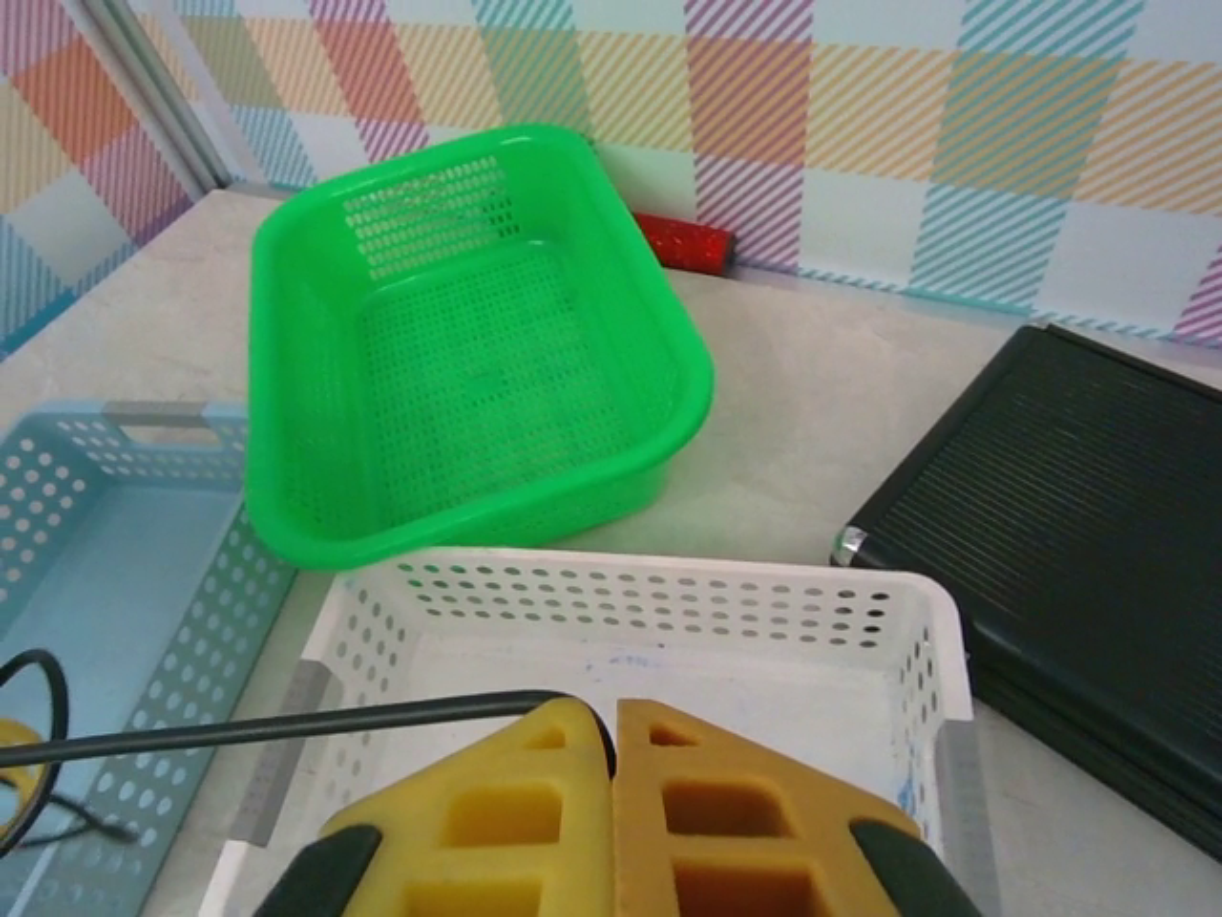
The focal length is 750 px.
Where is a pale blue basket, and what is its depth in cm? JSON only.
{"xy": [138, 572], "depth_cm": 51.0}
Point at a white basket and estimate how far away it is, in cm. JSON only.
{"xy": [833, 667], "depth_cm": 39.8}
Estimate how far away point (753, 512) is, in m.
0.465
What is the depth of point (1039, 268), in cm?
52.4
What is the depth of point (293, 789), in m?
0.336
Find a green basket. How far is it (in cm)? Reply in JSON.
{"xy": [482, 367], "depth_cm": 57.7}
